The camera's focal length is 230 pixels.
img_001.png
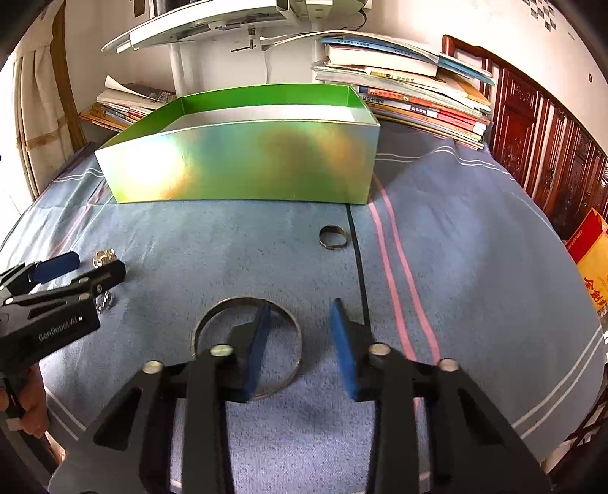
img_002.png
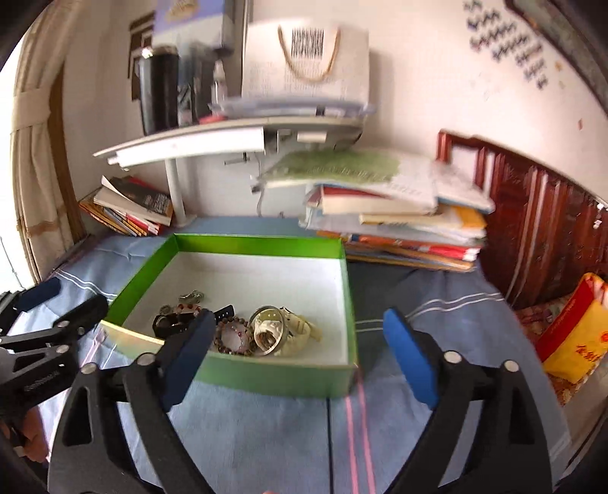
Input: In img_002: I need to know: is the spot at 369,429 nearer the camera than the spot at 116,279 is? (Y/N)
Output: Y
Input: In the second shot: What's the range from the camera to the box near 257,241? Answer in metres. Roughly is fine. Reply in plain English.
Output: From where the picture was taken, the box near 257,241 is about 0.34 m away.
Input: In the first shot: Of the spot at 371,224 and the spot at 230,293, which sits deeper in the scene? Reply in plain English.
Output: As for the spot at 371,224 and the spot at 230,293, the farther away is the spot at 371,224.
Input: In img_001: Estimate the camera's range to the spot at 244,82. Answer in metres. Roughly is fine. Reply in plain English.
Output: From the lens, the spot at 244,82 is about 0.48 m away.
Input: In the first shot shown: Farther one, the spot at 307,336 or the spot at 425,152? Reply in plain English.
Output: Depth comparison of the spot at 307,336 and the spot at 425,152: the farther is the spot at 425,152.
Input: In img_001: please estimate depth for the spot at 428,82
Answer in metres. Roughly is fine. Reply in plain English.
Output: From where the picture was taken, the spot at 428,82 is about 0.25 m away.
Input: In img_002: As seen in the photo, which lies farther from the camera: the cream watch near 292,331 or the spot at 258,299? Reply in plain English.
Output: From the camera's viewpoint, the farther of the cream watch near 292,331 and the spot at 258,299 is the spot at 258,299.
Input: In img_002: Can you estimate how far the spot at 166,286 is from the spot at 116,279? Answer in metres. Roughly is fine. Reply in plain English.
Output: The distance separating the spot at 116,279 and the spot at 166,286 is roughly 0.15 m.
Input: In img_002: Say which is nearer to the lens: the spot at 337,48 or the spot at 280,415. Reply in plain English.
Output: Weighing the spot at 337,48 against the spot at 280,415 for camera distance, the nearer is the spot at 280,415.
